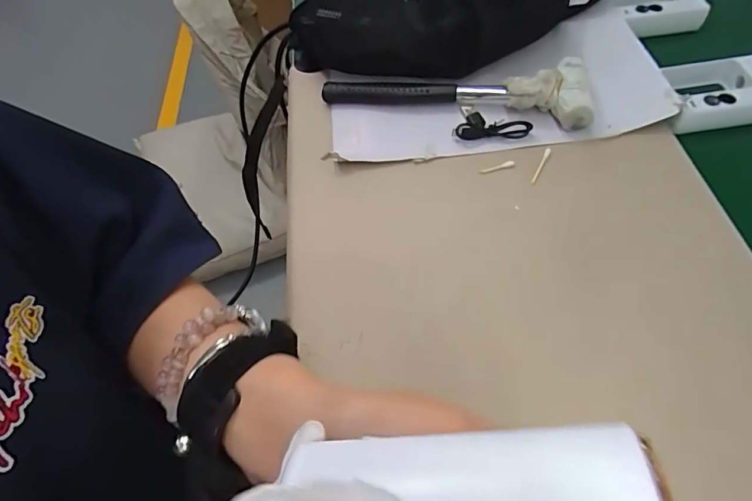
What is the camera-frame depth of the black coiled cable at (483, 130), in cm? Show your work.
Edge pixels: (456, 126), (533, 126)
Actual span across the line of sight ~ 6.9 cm
Span in the image = 533 - 456 = 77 px
Focal length ~ 430 px
Distance = focal length * actual span / span in the image = 430 * 6.9 / 77 = 38.5 cm
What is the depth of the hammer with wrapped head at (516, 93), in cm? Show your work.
Edge pixels: (321, 93), (592, 94)
Actual span across the line of sight ~ 25.4 cm
Span in the image = sqrt((592 - 321)**2 + (94 - 93)**2) = 271 px
Distance = focal length * actual span / span in the image = 430 * 25.4 / 271 = 40.3 cm
